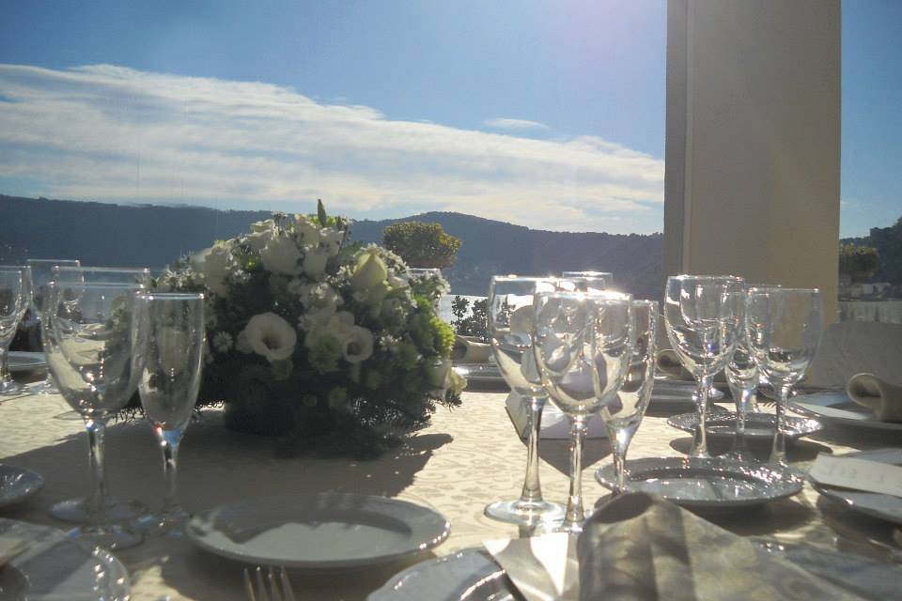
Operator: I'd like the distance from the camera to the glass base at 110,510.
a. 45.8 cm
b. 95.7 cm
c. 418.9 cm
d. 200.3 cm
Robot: b
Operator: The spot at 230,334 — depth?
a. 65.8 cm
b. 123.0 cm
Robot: b
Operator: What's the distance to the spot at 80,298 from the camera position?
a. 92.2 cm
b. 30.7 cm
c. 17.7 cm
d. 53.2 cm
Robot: a
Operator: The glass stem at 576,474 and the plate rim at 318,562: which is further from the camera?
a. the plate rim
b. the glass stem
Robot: b
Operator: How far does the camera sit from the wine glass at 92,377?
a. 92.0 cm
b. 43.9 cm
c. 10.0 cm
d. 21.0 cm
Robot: a
